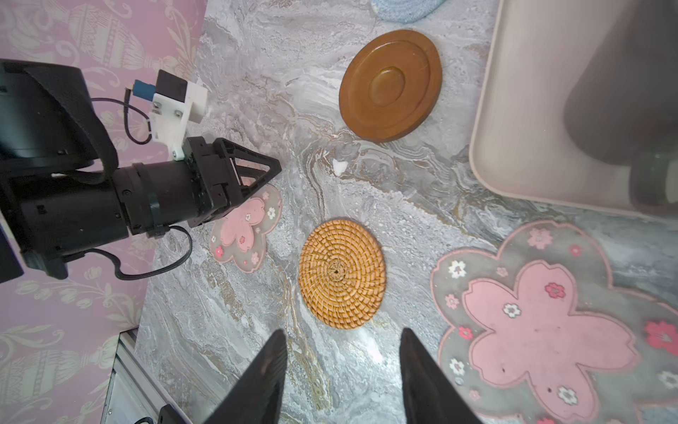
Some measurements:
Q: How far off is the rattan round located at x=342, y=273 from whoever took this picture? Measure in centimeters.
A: 25.8 centimeters, roughly.
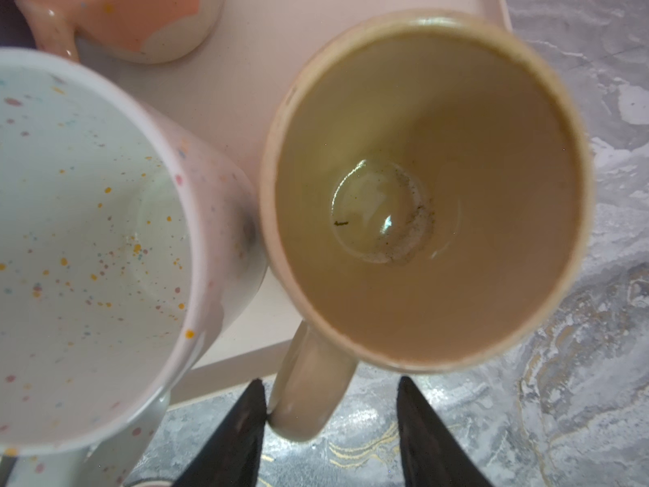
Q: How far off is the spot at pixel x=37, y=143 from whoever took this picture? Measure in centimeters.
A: 8.9 centimeters, roughly.
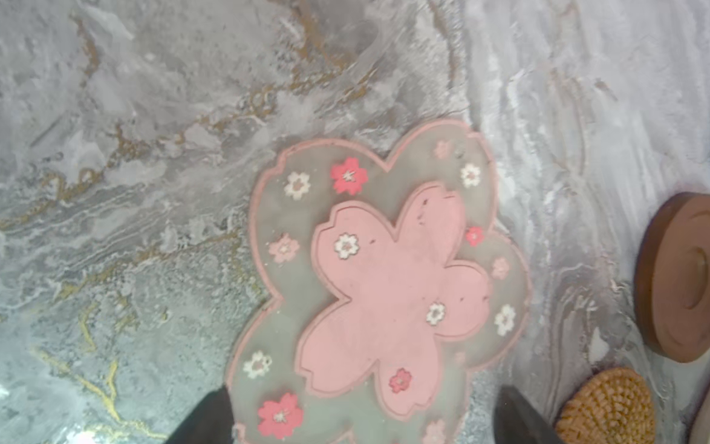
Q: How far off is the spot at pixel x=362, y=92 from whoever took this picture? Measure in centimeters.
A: 16.4 centimeters, roughly.
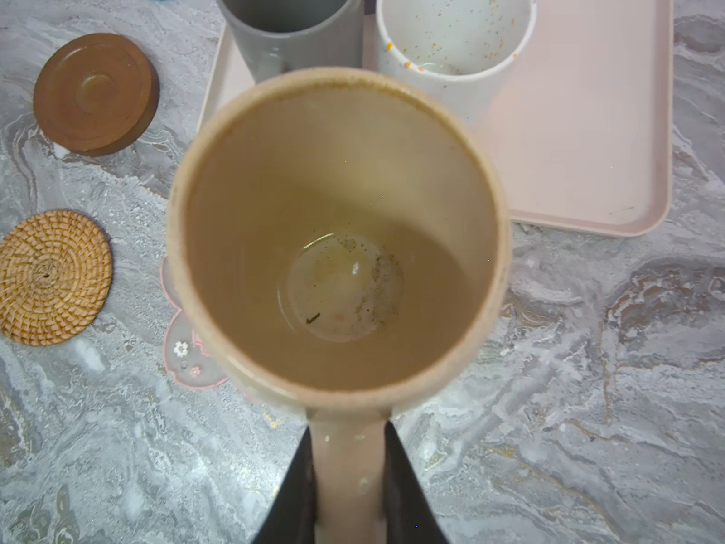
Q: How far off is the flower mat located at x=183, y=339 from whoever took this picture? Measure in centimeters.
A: 24.2 centimeters, roughly.
